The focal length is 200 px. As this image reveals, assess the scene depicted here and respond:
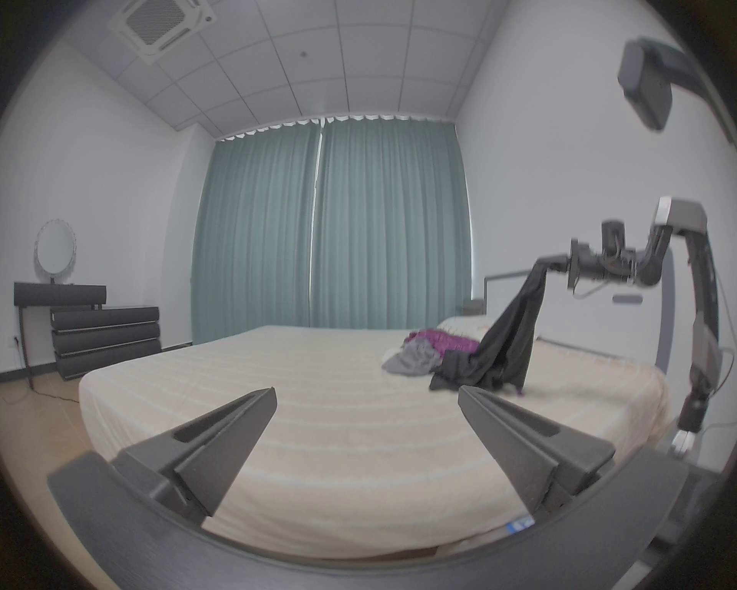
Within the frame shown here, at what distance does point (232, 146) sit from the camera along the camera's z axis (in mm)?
1992

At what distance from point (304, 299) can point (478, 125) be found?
252.2cm

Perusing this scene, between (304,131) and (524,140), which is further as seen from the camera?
(304,131)

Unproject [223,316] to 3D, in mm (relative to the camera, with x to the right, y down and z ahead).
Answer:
(-1682, 248, 2005)

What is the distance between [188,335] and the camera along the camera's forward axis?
6.372 ft

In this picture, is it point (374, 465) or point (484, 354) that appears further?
point (484, 354)

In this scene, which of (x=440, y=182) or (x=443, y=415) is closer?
(x=443, y=415)

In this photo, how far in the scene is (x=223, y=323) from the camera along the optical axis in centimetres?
200.5

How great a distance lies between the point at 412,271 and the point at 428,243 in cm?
34.7

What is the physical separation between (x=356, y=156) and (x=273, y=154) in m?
1.042

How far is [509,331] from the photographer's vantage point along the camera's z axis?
43.3 cm

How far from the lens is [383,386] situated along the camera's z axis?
1.913 ft

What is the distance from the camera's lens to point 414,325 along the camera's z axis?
1.975 m

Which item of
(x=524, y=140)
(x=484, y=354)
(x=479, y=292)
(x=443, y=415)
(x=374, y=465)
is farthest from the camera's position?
(x=479, y=292)

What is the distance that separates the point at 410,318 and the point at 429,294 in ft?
1.033

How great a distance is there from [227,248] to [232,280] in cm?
38.9

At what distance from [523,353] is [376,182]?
2.079 metres

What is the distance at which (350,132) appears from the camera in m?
1.970

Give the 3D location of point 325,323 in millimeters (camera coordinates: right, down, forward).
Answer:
(-428, 285, 1980)

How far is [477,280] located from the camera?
184.7 cm

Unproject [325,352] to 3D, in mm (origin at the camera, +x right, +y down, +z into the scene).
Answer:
(-208, 278, 948)

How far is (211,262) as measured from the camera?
1.997 m

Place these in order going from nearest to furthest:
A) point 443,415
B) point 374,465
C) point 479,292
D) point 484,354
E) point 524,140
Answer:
point 374,465, point 443,415, point 484,354, point 524,140, point 479,292
